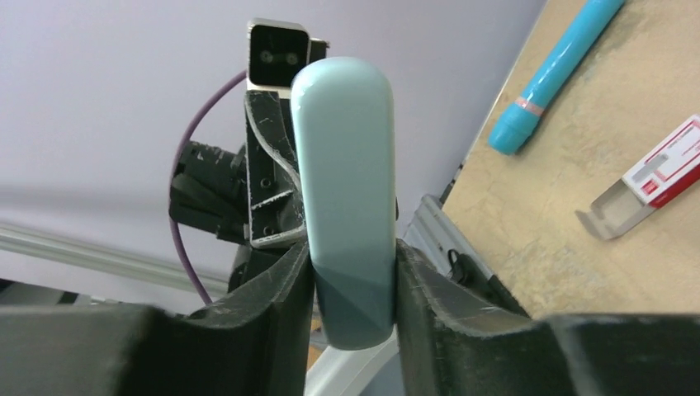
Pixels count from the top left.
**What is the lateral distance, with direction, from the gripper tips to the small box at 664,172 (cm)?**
Probably 24.4 cm right.

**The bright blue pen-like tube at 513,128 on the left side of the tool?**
no

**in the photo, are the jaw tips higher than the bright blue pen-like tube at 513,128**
No.

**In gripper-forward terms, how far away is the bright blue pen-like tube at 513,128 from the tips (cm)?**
28.8 cm.

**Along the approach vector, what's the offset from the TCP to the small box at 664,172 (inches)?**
4.9 in along the approach axis.

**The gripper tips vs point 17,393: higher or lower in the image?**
In the image, the gripper tips appear higher than point 17,393.

